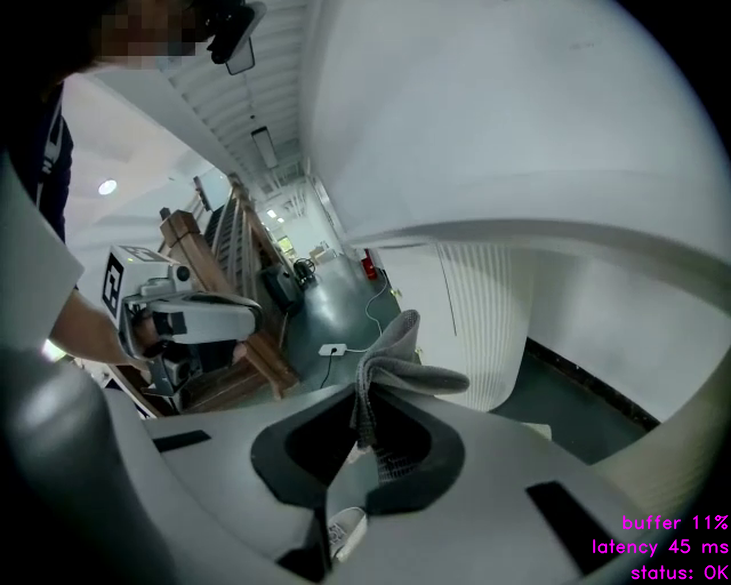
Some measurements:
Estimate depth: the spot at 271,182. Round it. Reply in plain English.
The z-distance from the camera to the spot at 271,182 is 11 feet.
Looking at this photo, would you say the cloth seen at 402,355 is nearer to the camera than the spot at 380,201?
Yes
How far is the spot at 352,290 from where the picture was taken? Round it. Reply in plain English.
Relative to the camera, the spot at 352,290 sits at a depth of 7 feet.
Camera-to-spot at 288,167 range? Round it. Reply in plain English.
In camera coordinates, the spot at 288,167 has a depth of 10 feet.
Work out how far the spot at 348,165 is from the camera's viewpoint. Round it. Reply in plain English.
Looking through the camera, the spot at 348,165 is about 5 feet away.
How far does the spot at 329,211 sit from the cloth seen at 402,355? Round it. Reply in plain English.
The cloth seen at 402,355 and the spot at 329,211 are 12 feet apart.
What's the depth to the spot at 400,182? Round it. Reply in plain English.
From where the picture was taken, the spot at 400,182 is about 3 feet away.
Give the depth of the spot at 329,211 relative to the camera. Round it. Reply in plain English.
The estimated depth of the spot at 329,211 from the camera is 11 feet.
